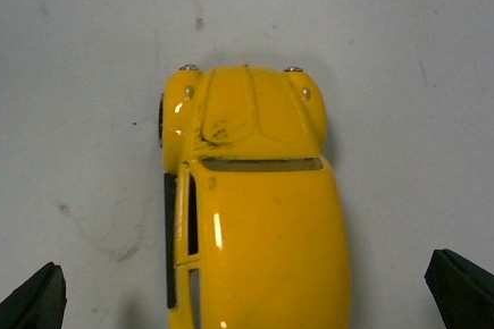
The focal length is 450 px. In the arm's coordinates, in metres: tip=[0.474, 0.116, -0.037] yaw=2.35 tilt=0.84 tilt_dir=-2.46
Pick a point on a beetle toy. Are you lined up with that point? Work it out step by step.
Beetle toy: at (258, 251)
Spot straight below the gripper: (226, 266)
Gap right in the image ~ 0.005 m
Gap up in the image ~ 0.002 m
Image right, in the arm's axes = (cos(yaw), sin(yaw)) = (cos(2.35), sin(2.35)) = (-0.703, 0.711)
Image up, in the arm's axes = (-sin(yaw), cos(yaw)) = (-0.711, -0.703)
Move = gap right * image right + gap up * image up = 0.005 * (-0.703, 0.711) + 0.002 * (-0.711, -0.703) = (-0.005, 0.002) m
Goal = tip + move = (0.474, 0.116) + (-0.005, 0.002) = (0.469, 0.118) m
Length of the move = sqrt((-0.005)**2 + 0.002**2) = 0.005 m
Lined up (within 0.02 m)? 0.005 < 0.02, so yes
